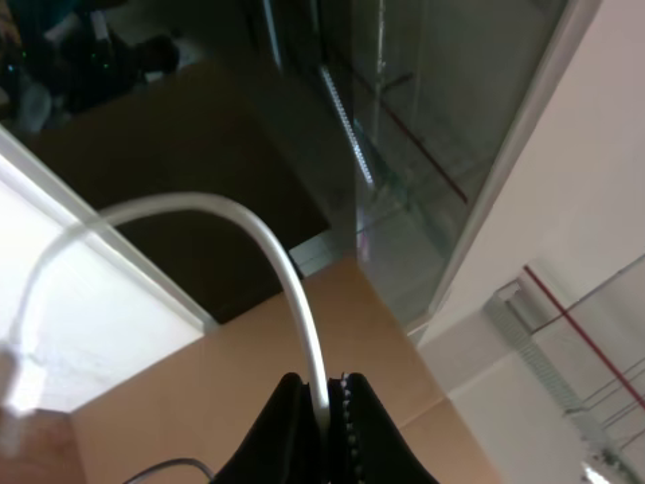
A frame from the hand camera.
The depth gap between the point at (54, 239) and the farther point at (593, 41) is 0.34 m.
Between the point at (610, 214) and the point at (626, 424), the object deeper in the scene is the point at (626, 424).
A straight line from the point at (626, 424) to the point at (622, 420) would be 0.03 m long.
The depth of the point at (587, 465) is 3.01 m.
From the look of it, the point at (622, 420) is 2.86 m from the camera.
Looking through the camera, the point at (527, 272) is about 3.23 m away.
